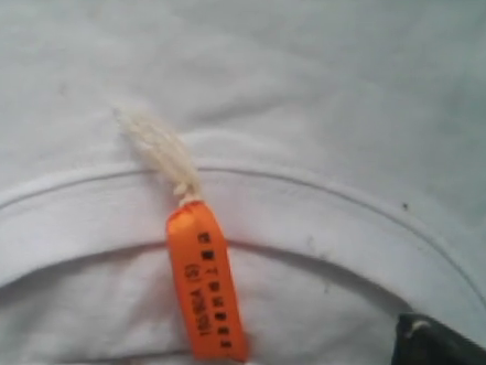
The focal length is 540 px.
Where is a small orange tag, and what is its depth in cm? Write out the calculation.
Position in the image: (205, 288)
Edge pixels: (177, 289), (232, 278)
Apparent size = √((232 - 177)² + (289 - 278)²) = 56 px
True size ≈ 1.3 cm
Distance from the camera = focal length · true size / apparent size = 540 · 1.3 / 56 = 12.5 cm
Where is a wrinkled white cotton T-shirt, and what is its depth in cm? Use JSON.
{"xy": [347, 105], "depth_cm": 13.6}
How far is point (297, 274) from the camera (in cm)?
14.4
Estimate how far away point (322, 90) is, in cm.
13.4
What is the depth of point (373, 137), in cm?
13.8
